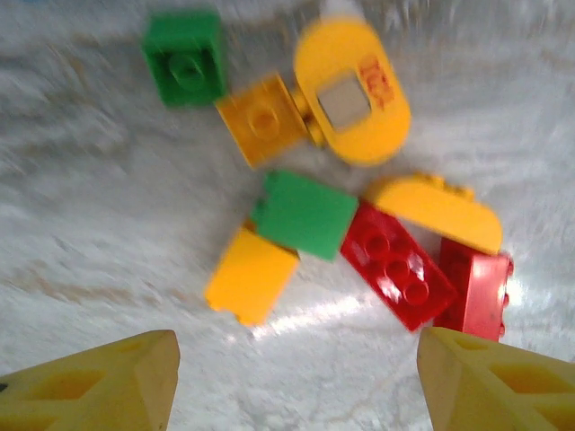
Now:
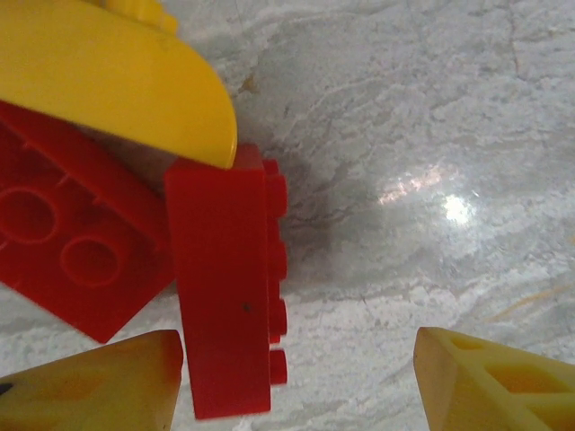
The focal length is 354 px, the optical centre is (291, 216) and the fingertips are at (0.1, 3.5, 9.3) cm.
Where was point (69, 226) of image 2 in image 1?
[411, 275]
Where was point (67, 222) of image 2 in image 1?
[411, 273]
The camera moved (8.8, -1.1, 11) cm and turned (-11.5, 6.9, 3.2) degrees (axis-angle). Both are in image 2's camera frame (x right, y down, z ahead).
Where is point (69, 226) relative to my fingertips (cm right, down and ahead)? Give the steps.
Match in image 1: (411, 275)
Lens distortion: small
With the camera's turn undone = (411, 275) rotated by (11.5, -6.9, -3.2) degrees = (365, 197)
Shift in x = 365 − 69 = 296 px
Pixels from centre = 365 − 291 = 74 px
Depth = (focal length × move right − pixels from centre × move ahead) / shift = (354 × 8.8 − 74 × 11) / 296 = (3115.2 − 814) / 296 = 2301.2 / 296 = 7.8 cm
Right of the camera = (x − centre x) × depth / focal length = (69 − 291) × 7.8 / 354 = -4.9 cm
Down from the camera = (y − centre y) × depth / focal length = (226 − 216) × 7.8 / 354 = 0.2 cm
From the fingertips = (right, down, depth) − fingertips = (-4.9, 0.2, 7.8) − (0.1, 3.5, 9.3) = (-5.0, -3.3, -1.5) cm
Between the fingers? no
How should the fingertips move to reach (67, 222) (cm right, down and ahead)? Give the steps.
Match in image 1: (411, 273)
Lens distortion: small
With the camera's turn undone = (411, 273) rotated by (11.5, -6.9, -3.2) degrees = (365, 195)
Shift in x = 365 − 67 = 298 px
Pixels from centre = 365 − 291 = 74 px
Depth = (focal length × move right − pixels from centre × move ahead) / shift = (354 × 8.8 − 74 × 11) / 298 = (3115.2 − 814) / 298 = 2301.2 / 298 = 7.7 cm
Right of the camera = (x − centre x) × depth / focal length = (67 − 291) × 7.7 / 354 = -4.9 cm
Down from the camera = (y − centre y) × depth / focal length = (222 − 216) × 7.7 / 354 = 0.1 cm
From the fingertips = (right, down, depth) − fingertips = (-4.9, 0.1, 7.7) − (0.1, 3.5, 9.3) = (-5.0, -3.4, -1.6) cm
Between the fingers? no
